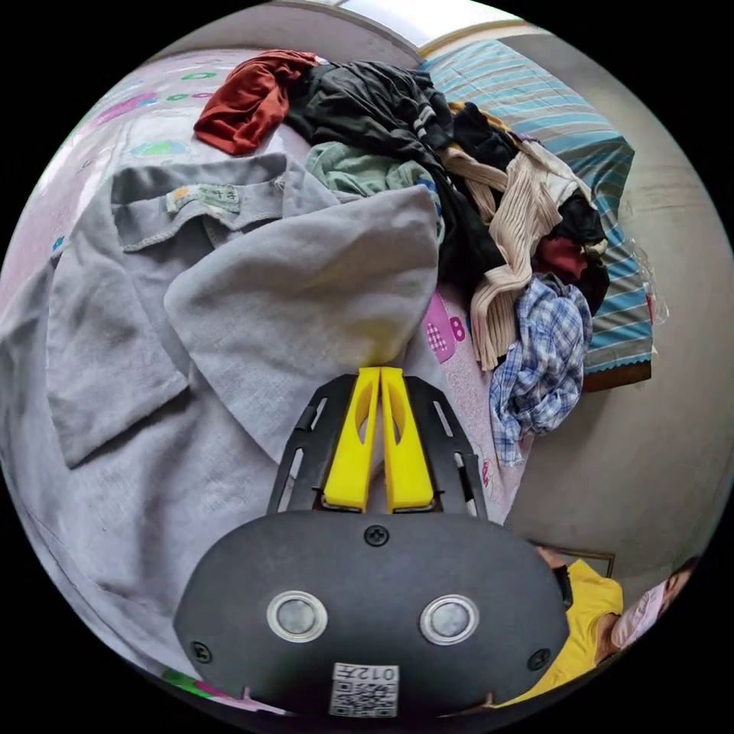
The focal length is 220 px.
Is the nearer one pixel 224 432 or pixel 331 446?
pixel 331 446

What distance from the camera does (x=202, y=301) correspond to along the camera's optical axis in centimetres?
10.7

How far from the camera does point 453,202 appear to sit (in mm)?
285

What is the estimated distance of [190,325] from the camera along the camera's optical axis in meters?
0.105

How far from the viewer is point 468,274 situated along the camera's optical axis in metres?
0.364

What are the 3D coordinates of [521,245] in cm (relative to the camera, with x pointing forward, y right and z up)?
(41.0, 39.1, 32.3)

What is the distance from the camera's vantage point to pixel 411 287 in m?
0.185

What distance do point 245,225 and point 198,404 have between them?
0.161m

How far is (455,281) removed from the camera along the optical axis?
1.265 ft

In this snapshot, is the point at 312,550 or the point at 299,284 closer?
the point at 312,550

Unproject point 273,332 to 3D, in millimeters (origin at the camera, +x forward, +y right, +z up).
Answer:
(138, -65, 28)

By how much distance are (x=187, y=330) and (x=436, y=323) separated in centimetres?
32.4

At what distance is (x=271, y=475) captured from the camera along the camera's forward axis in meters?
0.134

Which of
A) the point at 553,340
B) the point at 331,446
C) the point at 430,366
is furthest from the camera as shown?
the point at 553,340

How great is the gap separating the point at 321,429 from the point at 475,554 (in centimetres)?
6.9

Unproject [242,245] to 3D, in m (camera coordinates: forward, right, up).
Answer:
(0.109, -0.080, 0.081)

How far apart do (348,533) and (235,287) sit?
0.472 ft

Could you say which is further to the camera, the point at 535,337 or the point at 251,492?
the point at 535,337

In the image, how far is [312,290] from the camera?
0.486 feet

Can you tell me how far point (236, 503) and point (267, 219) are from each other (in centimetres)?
24.3

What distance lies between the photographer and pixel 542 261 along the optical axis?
1.696ft

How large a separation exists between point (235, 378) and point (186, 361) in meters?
0.041

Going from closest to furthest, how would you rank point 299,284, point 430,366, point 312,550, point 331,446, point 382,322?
point 312,550 < point 331,446 < point 299,284 < point 382,322 < point 430,366
